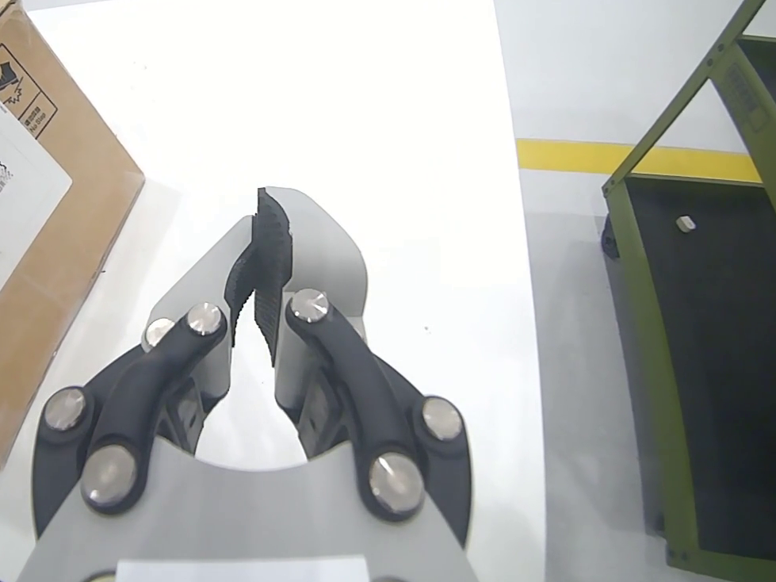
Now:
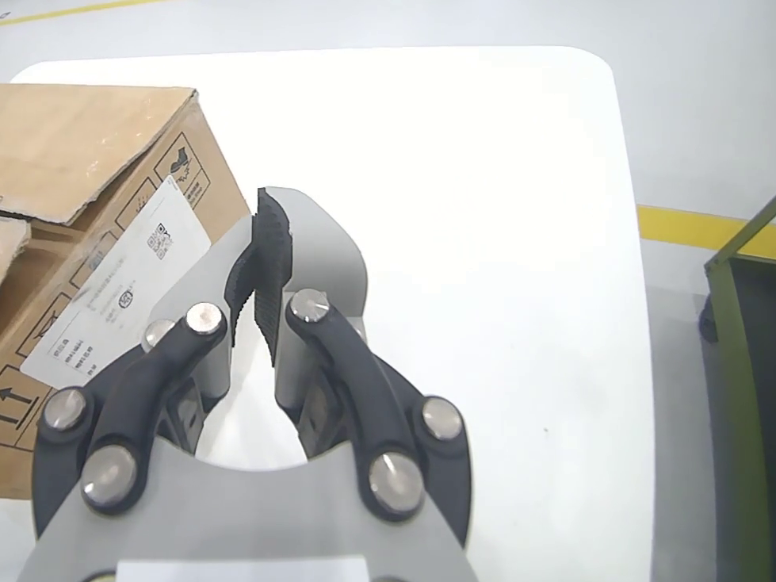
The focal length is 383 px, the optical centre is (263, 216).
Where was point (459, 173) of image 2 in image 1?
[346, 94]
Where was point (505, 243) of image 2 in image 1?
[390, 156]
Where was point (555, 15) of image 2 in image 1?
out of view
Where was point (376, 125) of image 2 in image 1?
[264, 56]
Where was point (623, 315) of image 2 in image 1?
[503, 211]
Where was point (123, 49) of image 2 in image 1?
hidden
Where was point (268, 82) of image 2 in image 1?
[155, 24]
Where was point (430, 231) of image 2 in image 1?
[317, 153]
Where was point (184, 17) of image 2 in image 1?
out of view
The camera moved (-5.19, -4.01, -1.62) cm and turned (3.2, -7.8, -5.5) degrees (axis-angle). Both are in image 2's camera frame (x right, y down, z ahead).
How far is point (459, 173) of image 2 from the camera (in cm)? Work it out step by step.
Match in image 1: (346, 94)
Lens distortion: small
Corrected for the turn = (346, 94) rotated by (-3.2, 7.8, 5.5) degrees = (412, 124)
Shift in y = 124 - 173 = -49 px
Pixels from centre = 124 - 216 = -92 px
Depth = (focal length * move down - pixels from centre * move ahead) / shift = (383 * (-4.01) - (-92) * (-1.62)) / (-49) = (-1535.83 - 149.04) / (-49) = -1684.87 / (-49) = 34.4 cm
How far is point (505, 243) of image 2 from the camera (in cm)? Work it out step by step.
Match in image 1: (390, 156)
Lens distortion: too large to triangulate
Estimated depth ~ 29.2 cm
